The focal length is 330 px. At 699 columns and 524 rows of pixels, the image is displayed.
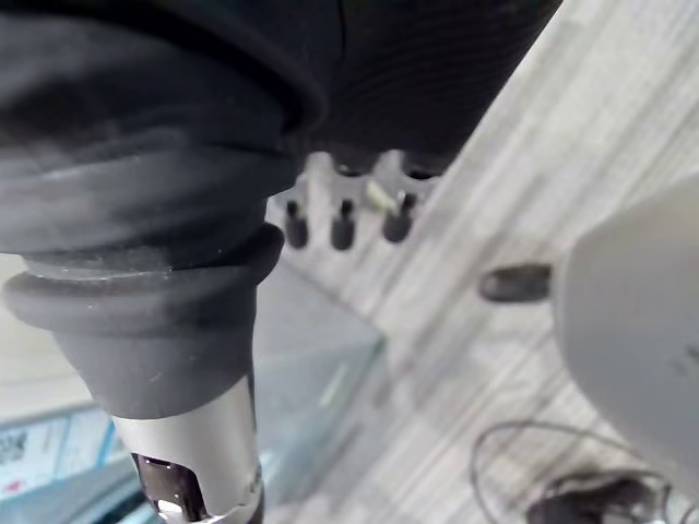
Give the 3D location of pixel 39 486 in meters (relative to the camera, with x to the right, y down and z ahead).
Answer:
(-0.206, 0.146, 0.221)

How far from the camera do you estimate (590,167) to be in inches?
21.19

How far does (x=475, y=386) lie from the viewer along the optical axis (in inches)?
25.58

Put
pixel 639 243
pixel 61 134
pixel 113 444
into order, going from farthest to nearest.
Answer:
pixel 113 444 → pixel 639 243 → pixel 61 134

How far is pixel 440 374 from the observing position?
680 mm

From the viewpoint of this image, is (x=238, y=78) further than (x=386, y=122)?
No

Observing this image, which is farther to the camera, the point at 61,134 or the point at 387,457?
the point at 387,457

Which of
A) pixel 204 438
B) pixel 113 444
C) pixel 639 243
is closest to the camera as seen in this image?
pixel 204 438

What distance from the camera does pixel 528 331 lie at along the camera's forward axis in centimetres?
60.3

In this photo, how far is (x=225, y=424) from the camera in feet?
0.21

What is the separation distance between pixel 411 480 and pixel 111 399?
818 mm

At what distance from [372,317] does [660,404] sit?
0.58m

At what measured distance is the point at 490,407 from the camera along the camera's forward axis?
2.093ft

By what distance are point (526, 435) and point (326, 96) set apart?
0.73 metres

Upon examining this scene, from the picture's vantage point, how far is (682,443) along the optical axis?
0.15 meters

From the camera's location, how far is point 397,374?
2.370 feet

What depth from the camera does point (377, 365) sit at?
0.74 m

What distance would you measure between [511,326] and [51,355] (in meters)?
0.65

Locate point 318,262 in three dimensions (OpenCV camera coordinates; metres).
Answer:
(-0.051, -0.028, 0.757)

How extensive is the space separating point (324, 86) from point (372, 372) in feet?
2.43

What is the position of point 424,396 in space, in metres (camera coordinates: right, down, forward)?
(0.178, 0.259, 0.698)

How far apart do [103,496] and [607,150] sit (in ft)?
2.57

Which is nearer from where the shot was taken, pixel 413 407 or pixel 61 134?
pixel 61 134
